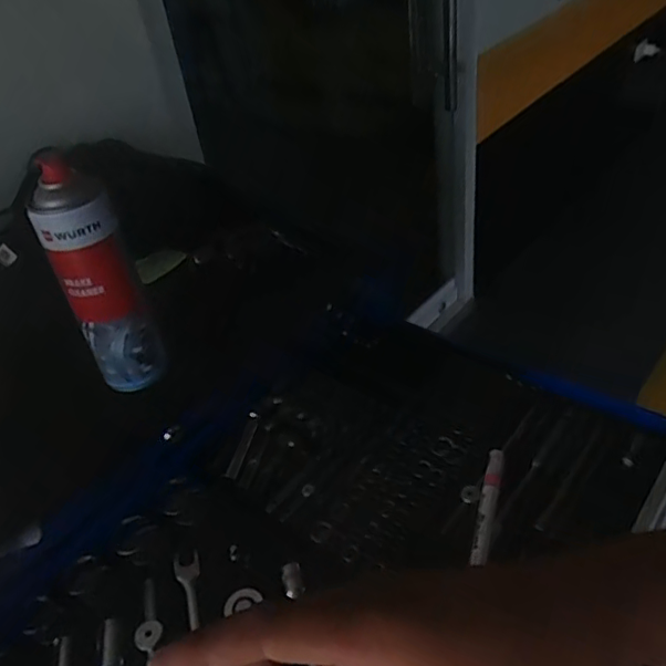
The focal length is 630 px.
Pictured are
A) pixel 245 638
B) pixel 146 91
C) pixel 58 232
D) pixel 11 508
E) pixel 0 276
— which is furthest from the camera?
pixel 146 91

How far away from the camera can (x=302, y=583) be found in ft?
1.705

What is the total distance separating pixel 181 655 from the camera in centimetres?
23.7

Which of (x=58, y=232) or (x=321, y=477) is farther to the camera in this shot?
(x=321, y=477)

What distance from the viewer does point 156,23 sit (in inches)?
38.35

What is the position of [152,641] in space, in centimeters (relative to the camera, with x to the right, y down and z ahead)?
(-14.1, 23.9, 49.1)

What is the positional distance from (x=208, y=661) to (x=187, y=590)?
316 millimetres

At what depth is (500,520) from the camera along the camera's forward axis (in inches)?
20.97

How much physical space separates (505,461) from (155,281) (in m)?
0.430

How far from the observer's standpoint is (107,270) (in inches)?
21.50

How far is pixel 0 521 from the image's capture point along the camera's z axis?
56.1 centimetres

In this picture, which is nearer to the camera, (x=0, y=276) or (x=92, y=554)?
(x=92, y=554)

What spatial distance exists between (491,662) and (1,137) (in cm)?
98.6

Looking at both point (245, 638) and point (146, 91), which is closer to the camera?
point (245, 638)

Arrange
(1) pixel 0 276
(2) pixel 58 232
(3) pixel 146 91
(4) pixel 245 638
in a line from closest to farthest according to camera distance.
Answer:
(4) pixel 245 638
(2) pixel 58 232
(1) pixel 0 276
(3) pixel 146 91

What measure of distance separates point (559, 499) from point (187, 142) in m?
0.825

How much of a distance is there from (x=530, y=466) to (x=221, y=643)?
0.411 metres

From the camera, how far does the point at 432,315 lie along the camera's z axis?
2108 millimetres

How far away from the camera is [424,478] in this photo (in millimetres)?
582

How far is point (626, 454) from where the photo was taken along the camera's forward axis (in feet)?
1.915

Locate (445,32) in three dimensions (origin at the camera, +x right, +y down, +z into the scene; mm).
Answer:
(311, -832, 1750)

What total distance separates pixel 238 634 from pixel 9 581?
1.293 feet

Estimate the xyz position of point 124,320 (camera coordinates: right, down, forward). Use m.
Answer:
(-0.188, -0.011, 0.570)
